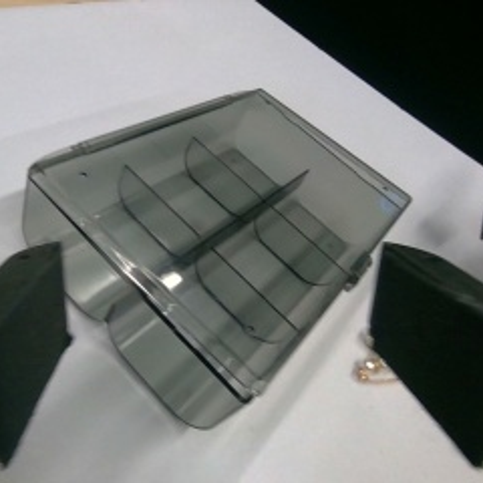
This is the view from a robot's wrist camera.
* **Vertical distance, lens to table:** 178 millimetres.
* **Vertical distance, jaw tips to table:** 95 millimetres.
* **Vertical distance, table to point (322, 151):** 43 millimetres.
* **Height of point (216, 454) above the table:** 0 millimetres.
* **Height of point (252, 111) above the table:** 34 millimetres.
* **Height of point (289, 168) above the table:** 18 millimetres.
